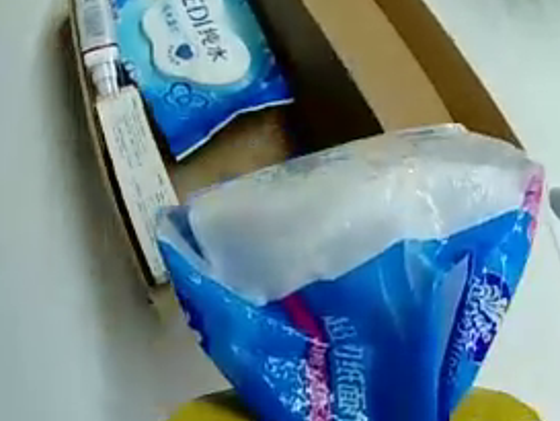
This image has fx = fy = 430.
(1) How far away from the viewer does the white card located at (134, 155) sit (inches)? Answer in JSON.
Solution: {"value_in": 9.1}
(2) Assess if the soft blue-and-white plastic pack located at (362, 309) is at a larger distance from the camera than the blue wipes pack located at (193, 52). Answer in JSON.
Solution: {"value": false}
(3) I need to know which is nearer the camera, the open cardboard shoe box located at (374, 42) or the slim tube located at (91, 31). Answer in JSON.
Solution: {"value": "slim tube"}
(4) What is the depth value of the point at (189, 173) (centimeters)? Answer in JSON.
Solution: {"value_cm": 29.9}
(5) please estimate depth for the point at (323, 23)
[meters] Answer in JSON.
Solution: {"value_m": 0.271}
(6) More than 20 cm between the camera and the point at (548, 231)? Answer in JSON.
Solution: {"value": true}
